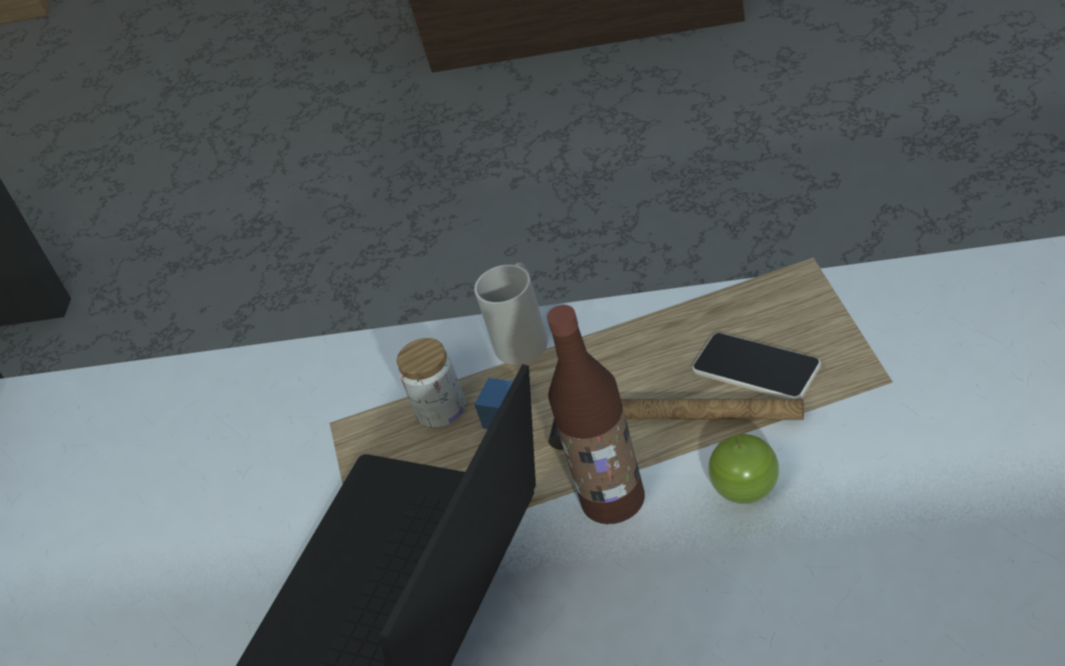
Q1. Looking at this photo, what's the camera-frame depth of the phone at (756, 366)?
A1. 1.8 m.

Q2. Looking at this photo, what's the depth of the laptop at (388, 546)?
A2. 1.8 m.

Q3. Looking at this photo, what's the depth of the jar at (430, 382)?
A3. 1.8 m.

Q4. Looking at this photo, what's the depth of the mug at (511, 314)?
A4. 1.9 m.

